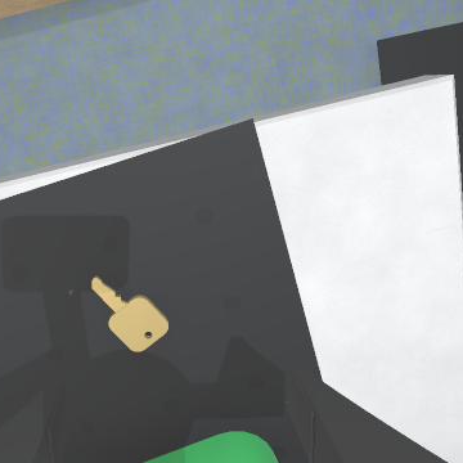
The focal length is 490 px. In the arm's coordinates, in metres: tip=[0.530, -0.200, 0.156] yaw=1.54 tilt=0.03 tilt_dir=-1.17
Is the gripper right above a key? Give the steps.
Key: pixel (133, 318)
Spot straight below the gripper: (175, 303)
Gap right in the picture ≈ -0.021 m
Gap up in the picture ≈ -0.006 m
Picture right, in the arm's axes = (cos(yaw), sin(yaw)) = (cos(1.54), sin(1.54)) = (0.031, 1.000)
Picture up, in the arm's axes = (-sin(yaw), cos(yaw)) = (-1.000, 0.031)
Move = gap right × picture right + gap up × picture up = -0.021 × (0.031, 1.000) + (-0.006) × (-1.000, 0.031) = (0.005, -0.021) m
Goal = tip + move = (0.530, -0.200) + (0.005, -0.021) = (0.535, -0.221) m
Distance to move = √(0.005² + (-0.021)²) = 0.022 m
Lined up (within 0.02 m)? 0.022 ≥ 0.02, so no
